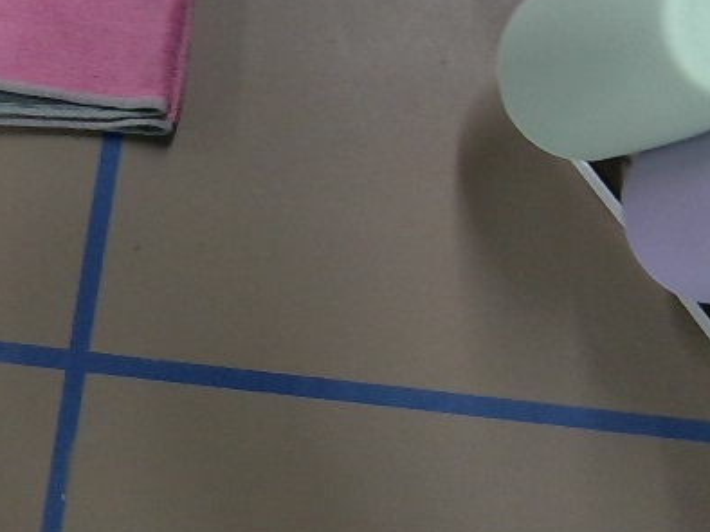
The camera is separated from the surface at [249, 368] by 15.8 in.
Looking through the camera, the surface at [199, 215] is about 15.8 in away.
The distance from the camera to the surface at [121, 210] is 15.8 in.
The range from the camera to the surface at [424, 69] is 15.9 in.
